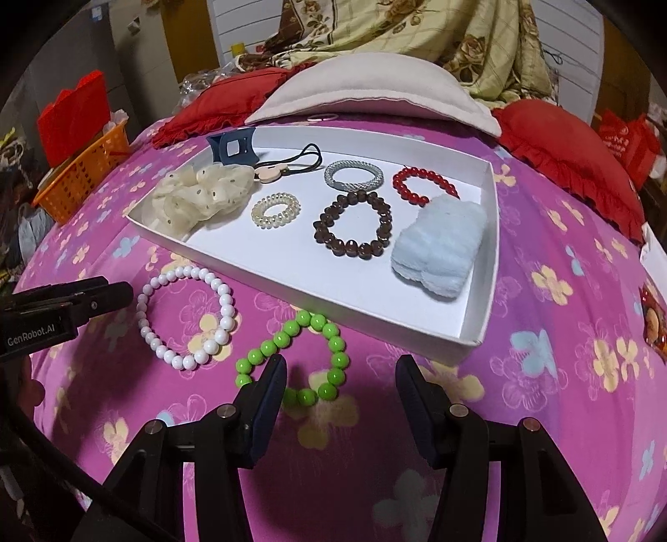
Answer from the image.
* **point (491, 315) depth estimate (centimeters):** 15
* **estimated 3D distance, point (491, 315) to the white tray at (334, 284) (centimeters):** 11
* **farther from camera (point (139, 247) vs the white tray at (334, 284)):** point (139, 247)
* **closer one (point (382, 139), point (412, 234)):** point (412, 234)
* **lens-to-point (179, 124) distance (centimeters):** 42
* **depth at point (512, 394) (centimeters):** 12
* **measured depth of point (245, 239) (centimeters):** 20
